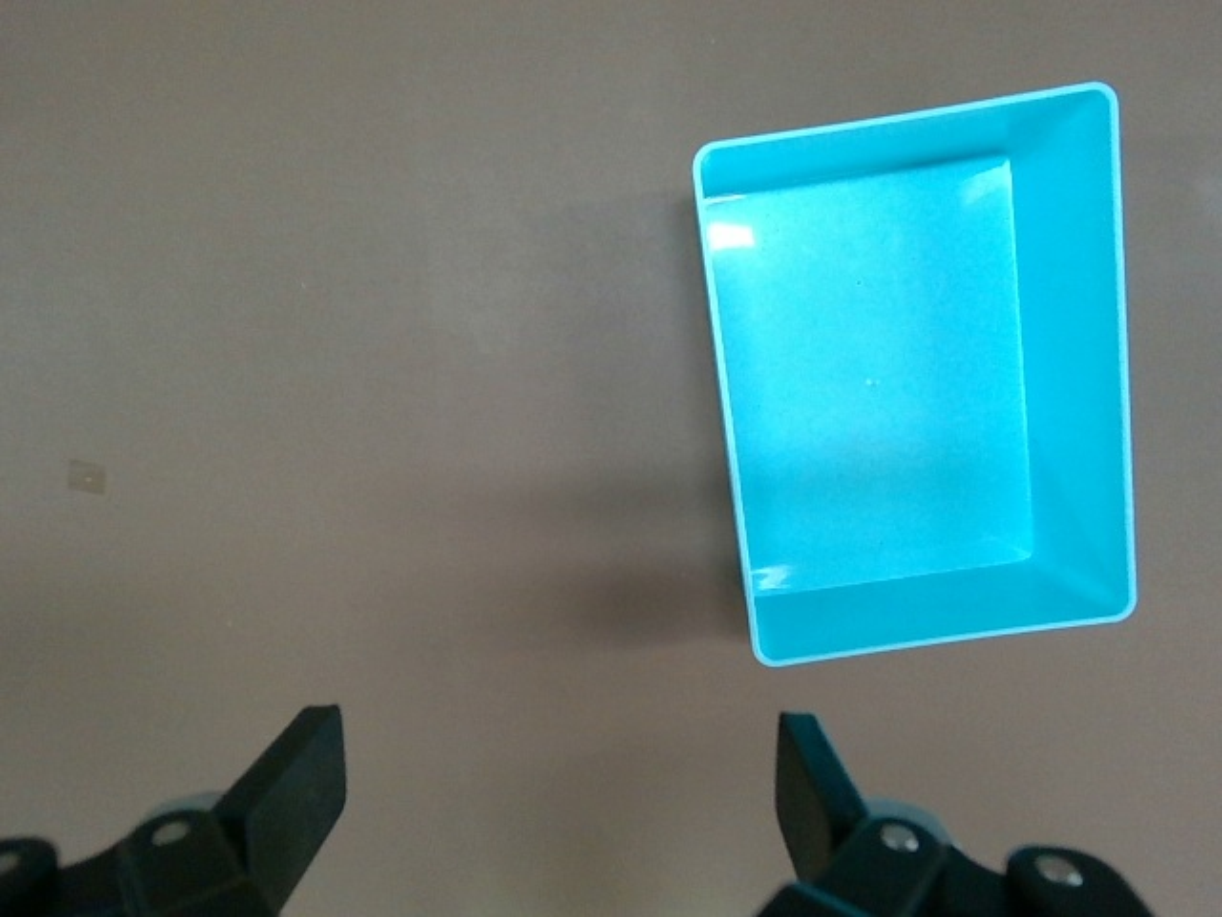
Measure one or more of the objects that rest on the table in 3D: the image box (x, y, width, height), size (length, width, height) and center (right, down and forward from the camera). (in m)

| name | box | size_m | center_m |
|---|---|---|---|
| blue plastic bin | [693, 84, 443, 581] | [0.323, 0.232, 0.093] | [0.195, -0.047, 0.491] |

